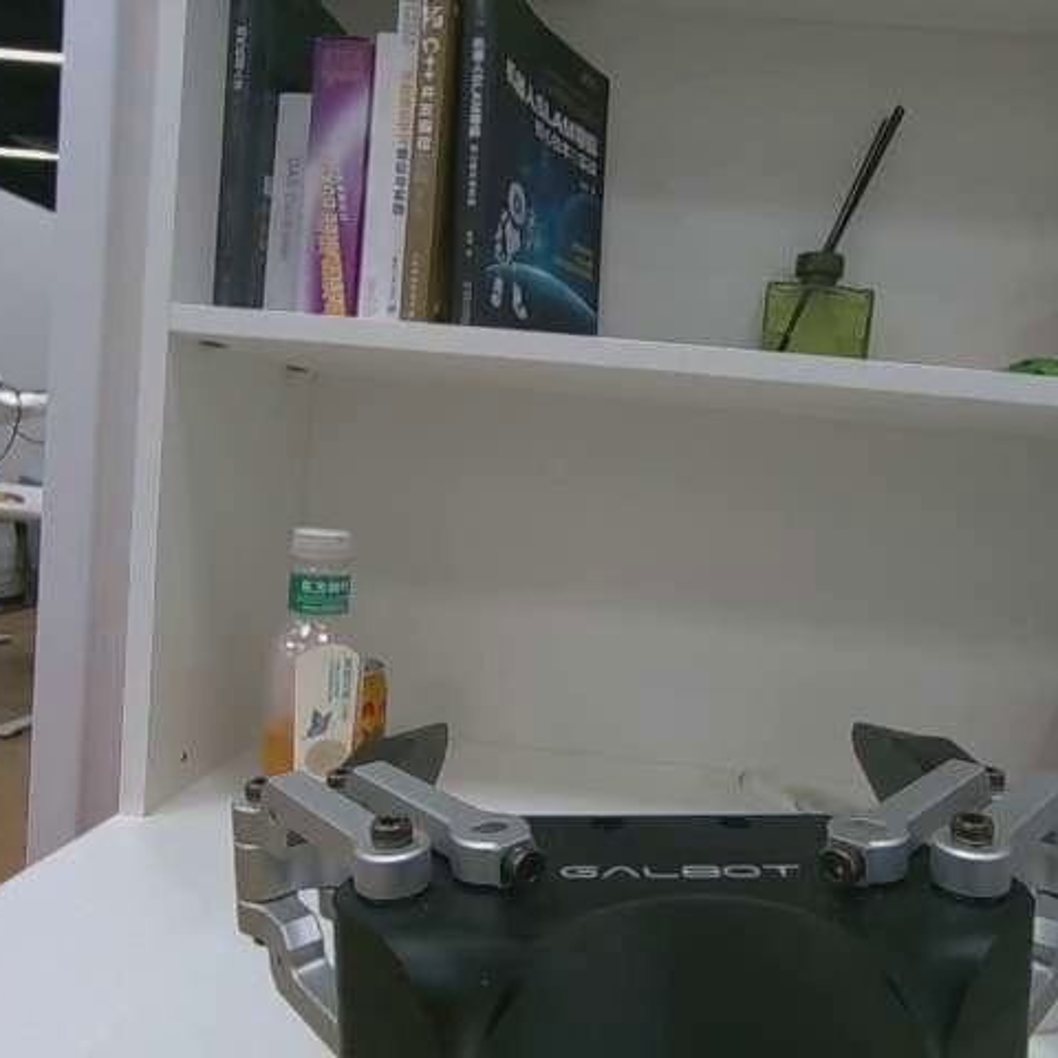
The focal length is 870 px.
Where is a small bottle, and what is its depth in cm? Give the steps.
Position in the image: (836, 318)
Edge pixels: (765, 297), (872, 308)
Size in pixels = √((872 − 765)² + (308 − 297)²) = 108 px
Physical size ≈ 8.7 cm
Distance = focal length × physical size / size in pixels = 870 × 8.7 / 108 = 70.1 cm
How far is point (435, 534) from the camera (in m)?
0.79
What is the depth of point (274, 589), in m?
0.72
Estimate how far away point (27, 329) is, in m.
4.47
